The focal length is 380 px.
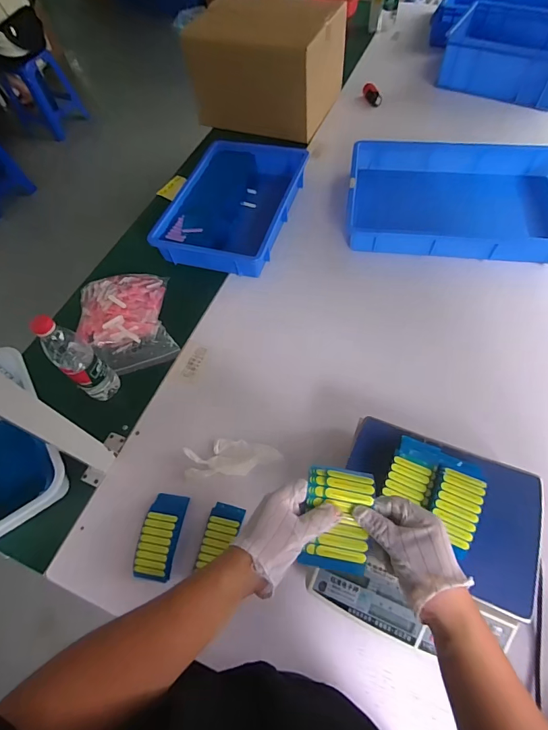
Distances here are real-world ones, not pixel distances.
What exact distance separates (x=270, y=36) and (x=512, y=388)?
1.118 meters

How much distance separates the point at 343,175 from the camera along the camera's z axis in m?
1.109

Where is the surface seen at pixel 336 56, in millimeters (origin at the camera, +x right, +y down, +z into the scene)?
(198, -975, 1209)

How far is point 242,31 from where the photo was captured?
106.8cm

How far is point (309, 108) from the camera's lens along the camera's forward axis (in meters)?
1.144

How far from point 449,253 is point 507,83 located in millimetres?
779

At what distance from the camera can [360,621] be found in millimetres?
537

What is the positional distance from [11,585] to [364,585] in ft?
5.649

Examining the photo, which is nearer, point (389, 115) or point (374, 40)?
point (389, 115)

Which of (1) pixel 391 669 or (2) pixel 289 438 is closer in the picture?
(1) pixel 391 669

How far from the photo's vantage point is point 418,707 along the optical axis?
0.513 metres

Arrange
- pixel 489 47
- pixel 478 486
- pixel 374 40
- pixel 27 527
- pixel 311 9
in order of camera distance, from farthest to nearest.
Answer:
pixel 374 40 → pixel 489 47 → pixel 311 9 → pixel 27 527 → pixel 478 486

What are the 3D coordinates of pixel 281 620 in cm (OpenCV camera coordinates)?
(1.2, 40.2, 58.3)

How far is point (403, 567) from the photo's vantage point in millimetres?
348

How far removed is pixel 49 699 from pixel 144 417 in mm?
520

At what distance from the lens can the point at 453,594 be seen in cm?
33.1

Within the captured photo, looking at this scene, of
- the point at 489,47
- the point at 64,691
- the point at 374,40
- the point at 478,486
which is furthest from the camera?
the point at 374,40

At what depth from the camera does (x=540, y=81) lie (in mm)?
1192

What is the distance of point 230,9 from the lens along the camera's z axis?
109.8cm

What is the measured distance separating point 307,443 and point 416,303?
47.4cm

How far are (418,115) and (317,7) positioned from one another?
454 mm

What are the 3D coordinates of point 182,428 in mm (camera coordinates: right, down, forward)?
(-191, 134, 785)

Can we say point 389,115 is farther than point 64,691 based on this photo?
Yes
